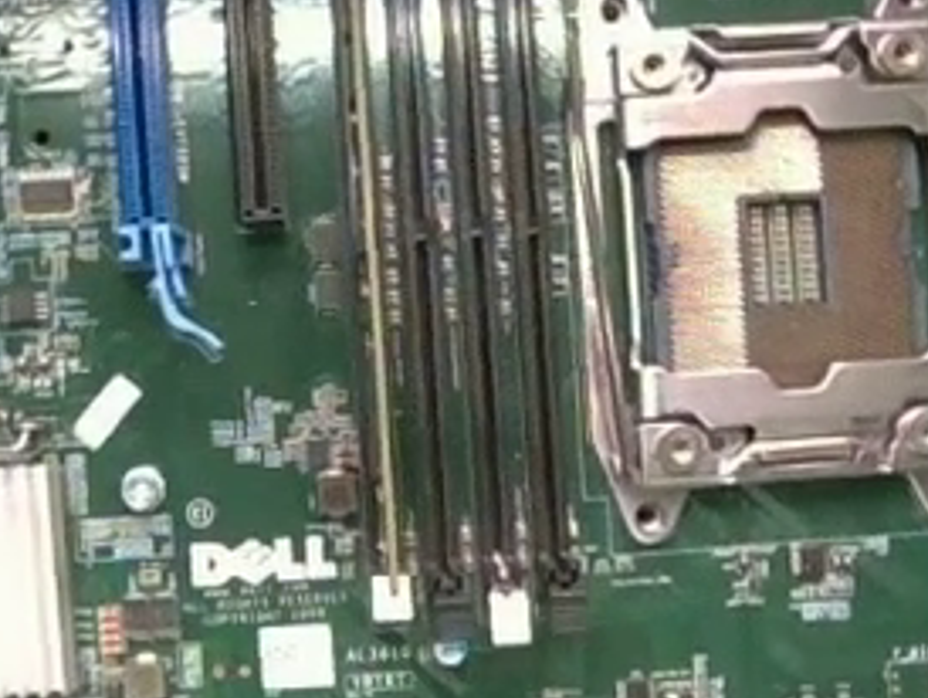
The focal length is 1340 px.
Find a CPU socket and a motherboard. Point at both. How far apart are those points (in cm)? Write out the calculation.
CPU socket: at (777, 201), depth ~ 24.6 cm
Motherboard: at (506, 269), depth ~ 24.5 cm
Offset across the image ~ 5.2 cm
Depth offset = 24.6 - 24.5 = 0.1 cm
Total distance = sqrt(offset across the image**2 + depth offset**2) = sqrt(5.2**2 + 0.1**2) = 5.2 cm
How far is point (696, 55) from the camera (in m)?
0.245
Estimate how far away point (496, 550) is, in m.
0.243
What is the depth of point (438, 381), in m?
0.243
